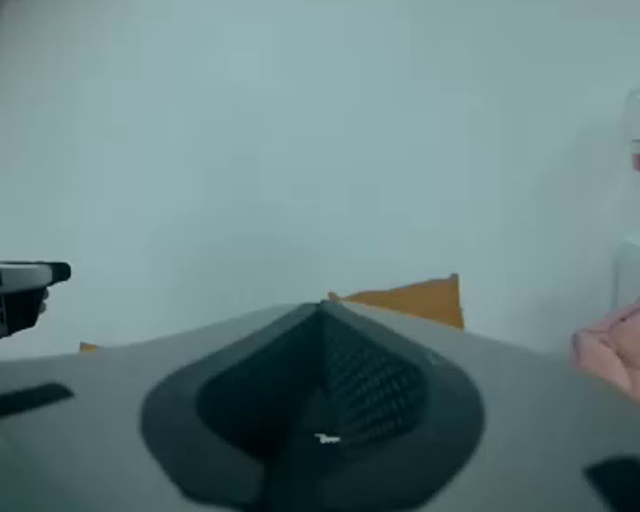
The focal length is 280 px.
- point column 332, row 254 depth (from camera): 898 millimeters.
- point-to-point distance point column 341, row 60–point column 399, row 0: 283 millimeters.
- depth of point column 492, row 161: 756 millimeters.
- depth to point column 399, row 0: 612 millimeters.
- sensor-to-point column 475, row 159 distance: 760 millimeters.
- depth reading for point column 490, row 136: 732 millimeters.
- distance between point column 332, row 254 and point column 490, row 136: 618 millimeters.
